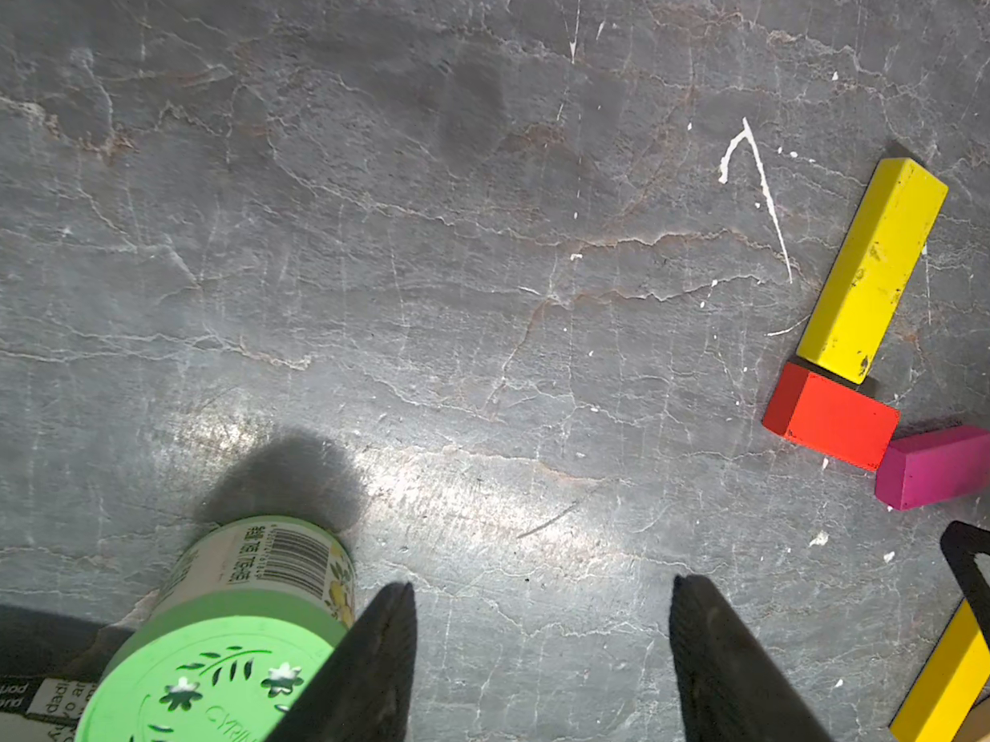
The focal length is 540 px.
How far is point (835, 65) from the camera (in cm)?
22.1
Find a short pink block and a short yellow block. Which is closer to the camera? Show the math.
Short pink block: at (934, 468), depth ≈ 25.9 cm
Short yellow block: at (960, 665), depth ≈ 29.8 cm
Comparison: 25.9 < 29.8
Answer: short pink block
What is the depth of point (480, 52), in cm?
17.9
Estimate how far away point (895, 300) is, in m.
0.233
